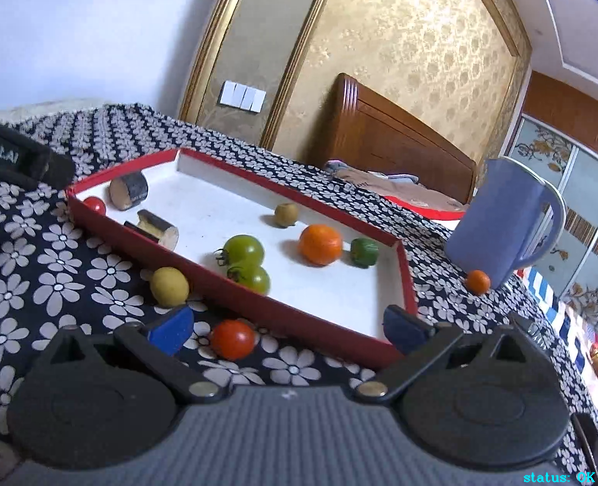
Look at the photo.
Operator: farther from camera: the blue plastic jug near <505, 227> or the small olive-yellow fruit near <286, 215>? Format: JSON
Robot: {"answer": "blue plastic jug"}
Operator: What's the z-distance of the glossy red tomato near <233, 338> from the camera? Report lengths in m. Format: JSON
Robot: {"answer_m": 0.161}
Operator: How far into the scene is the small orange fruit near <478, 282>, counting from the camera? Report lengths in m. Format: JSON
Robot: {"answer_m": 0.393}
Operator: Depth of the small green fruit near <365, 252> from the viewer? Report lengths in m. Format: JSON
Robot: {"answer_m": 0.312}
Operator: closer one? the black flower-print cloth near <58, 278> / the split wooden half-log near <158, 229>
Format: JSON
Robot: {"answer": "black flower-print cloth"}
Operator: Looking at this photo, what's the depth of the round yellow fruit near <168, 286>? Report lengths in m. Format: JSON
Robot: {"answer_m": 0.173}
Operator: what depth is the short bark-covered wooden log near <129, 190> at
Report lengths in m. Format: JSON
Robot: {"answer_m": 0.237}
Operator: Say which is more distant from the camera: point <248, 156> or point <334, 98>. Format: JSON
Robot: {"answer": "point <334, 98>"}
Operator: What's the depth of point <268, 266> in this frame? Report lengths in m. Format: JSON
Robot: {"answer_m": 0.264}
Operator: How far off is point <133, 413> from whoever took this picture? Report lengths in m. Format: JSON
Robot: {"answer_m": 0.043}
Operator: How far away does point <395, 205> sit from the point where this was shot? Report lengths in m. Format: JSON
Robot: {"answer_m": 0.652}
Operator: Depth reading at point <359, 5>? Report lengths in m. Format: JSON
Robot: {"answer_m": 0.987}
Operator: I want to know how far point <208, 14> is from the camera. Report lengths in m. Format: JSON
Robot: {"answer_m": 0.758}
